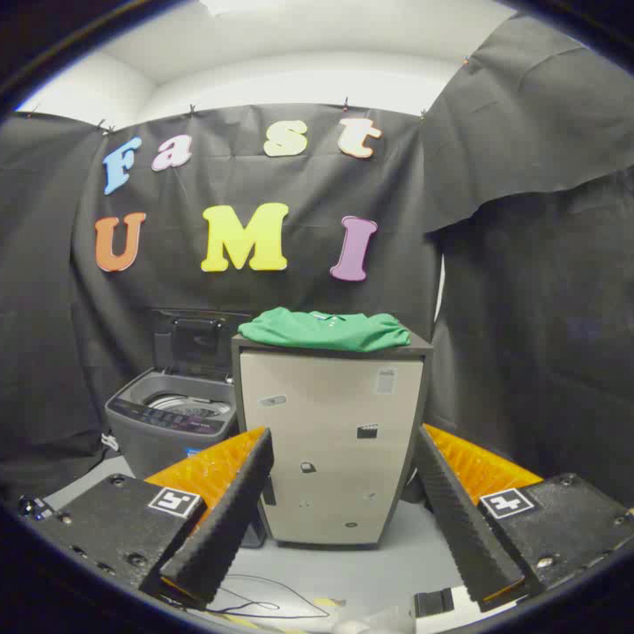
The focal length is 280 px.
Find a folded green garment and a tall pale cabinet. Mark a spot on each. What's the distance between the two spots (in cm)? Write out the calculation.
Folded green garment: at (325, 329), depth ≈ 57.0 cm
Tall pale cabinet: at (328, 441), depth ≈ 55.7 cm
Difference across the image ≈ 27.7 cm
Depth difference = 57.0 − 55.7 = 1.3 cm
Total distance = √(difference across the image² + depth difference²) = √(27.7² + 1.3²) = 27.7 cm
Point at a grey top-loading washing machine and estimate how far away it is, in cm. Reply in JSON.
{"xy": [172, 421], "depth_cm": 56.1}
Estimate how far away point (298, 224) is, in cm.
105.6
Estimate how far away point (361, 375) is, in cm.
53.3
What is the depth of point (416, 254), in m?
1.09
